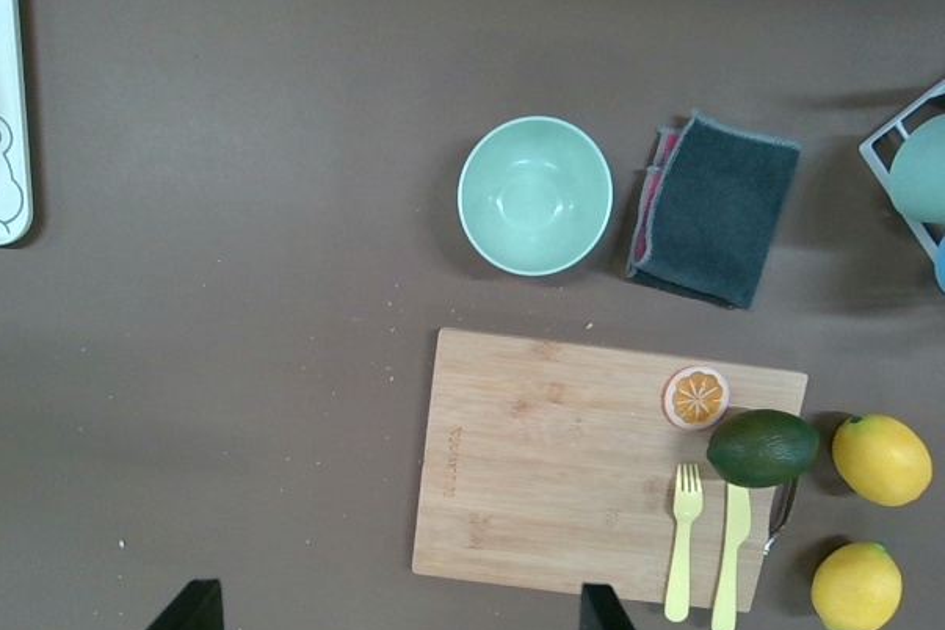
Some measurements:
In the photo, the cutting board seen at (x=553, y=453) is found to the right of the gripper.
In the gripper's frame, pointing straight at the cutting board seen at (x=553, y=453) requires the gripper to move down.
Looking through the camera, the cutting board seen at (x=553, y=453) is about 554 mm away.
